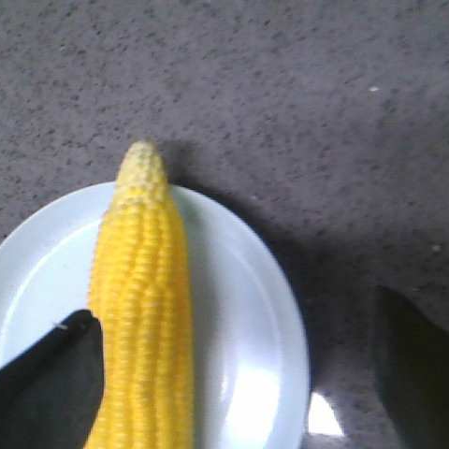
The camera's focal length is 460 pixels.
To aim the arm at the plate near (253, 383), jog it 0.007 m to the right and 0.080 m down.
The corn lies to the gripper's left.
Along the tool axis, the corn sits beyond the tool tip by 0.065 m.
